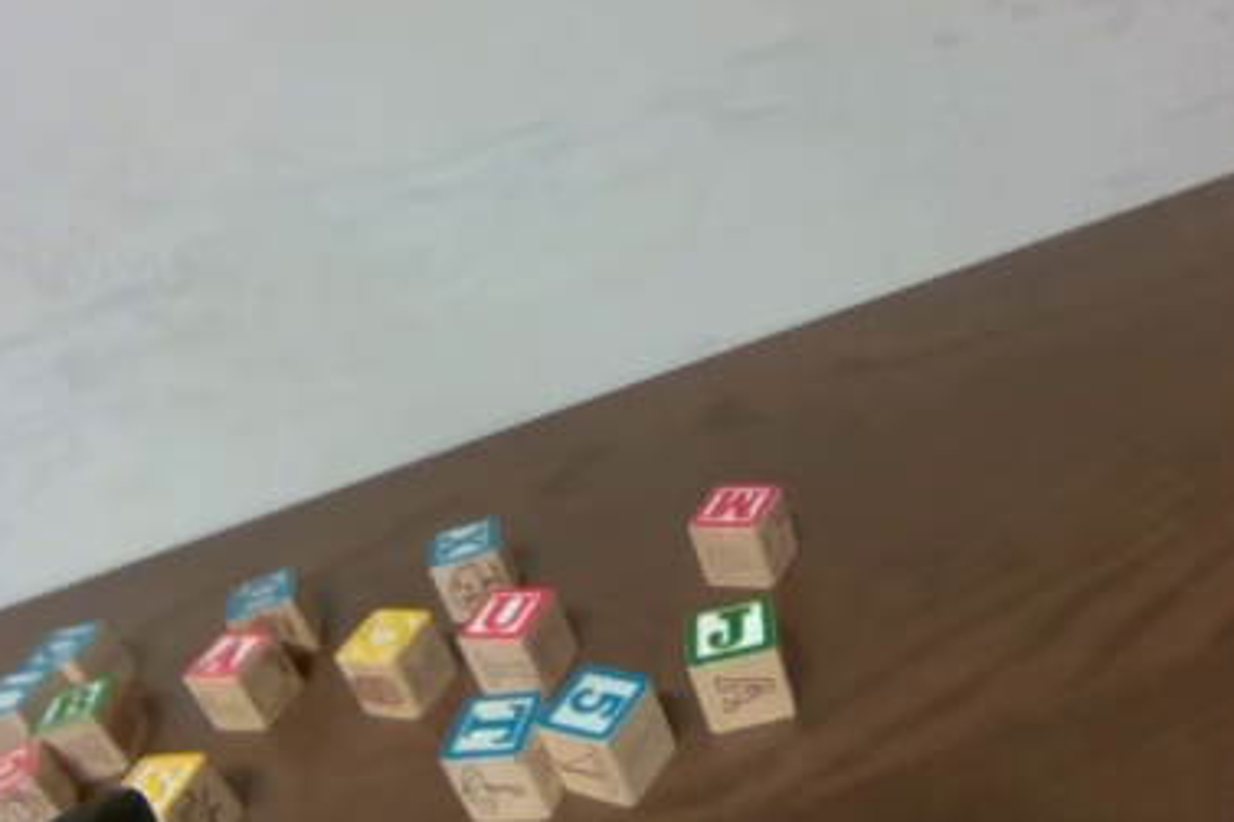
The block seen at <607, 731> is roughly 4.0 centimetres across.
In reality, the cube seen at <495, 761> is 3.4 centimetres wide.
